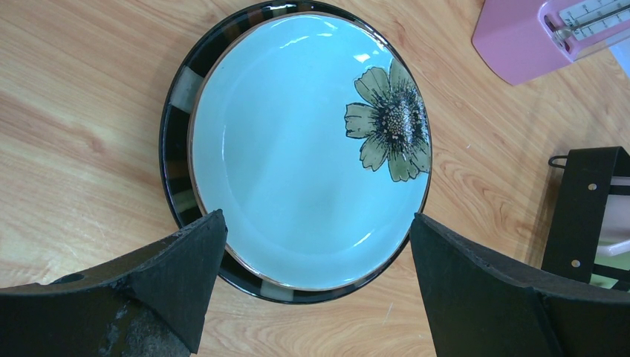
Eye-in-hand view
Is the gripper's aim off the flowered plate near (x=309, y=159) by no more than 2.5 centimeters? (Y/N) Answer: N
Estimate how much forward motion is left before the fingertips draw even with the flowered plate near (x=309, y=159). Use a full sentence. Answer: The approach depth from the fingertips to the flowered plate near (x=309, y=159) is about 8.8 centimeters.
